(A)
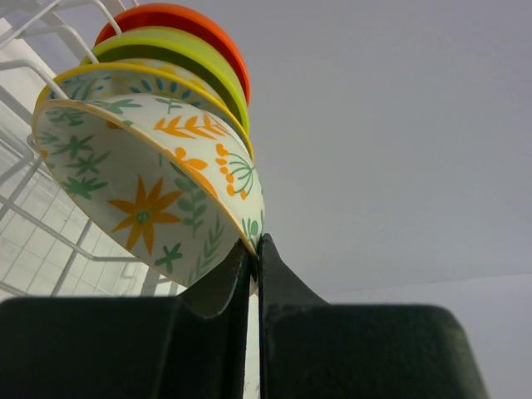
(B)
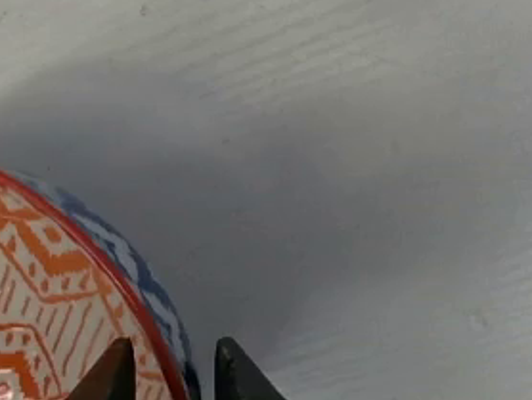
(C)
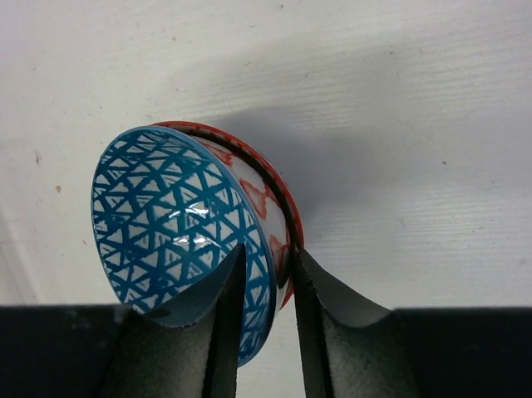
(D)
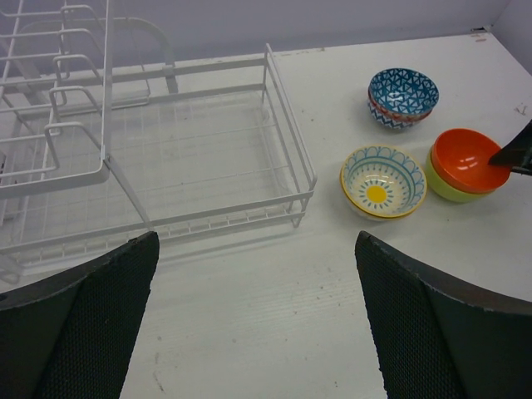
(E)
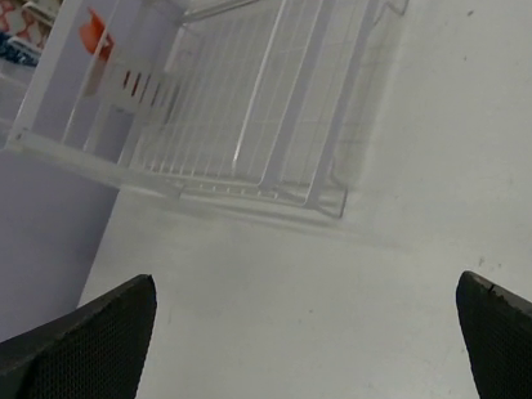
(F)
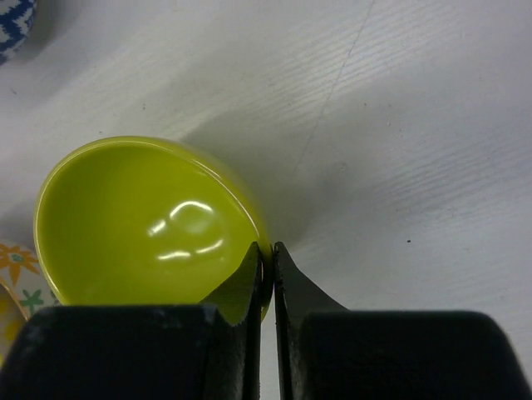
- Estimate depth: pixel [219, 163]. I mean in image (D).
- 21.1 inches
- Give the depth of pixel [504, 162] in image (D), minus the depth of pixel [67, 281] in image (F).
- 11.4 inches
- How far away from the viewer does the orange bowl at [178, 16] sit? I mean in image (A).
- 7.8 inches
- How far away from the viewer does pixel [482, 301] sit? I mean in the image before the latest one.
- 4.8 inches
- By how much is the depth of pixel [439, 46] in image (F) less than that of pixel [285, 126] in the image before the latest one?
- 11.2 inches
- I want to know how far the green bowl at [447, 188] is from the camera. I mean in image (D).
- 18.8 inches
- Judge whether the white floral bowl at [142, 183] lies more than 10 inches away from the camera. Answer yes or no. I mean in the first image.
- No
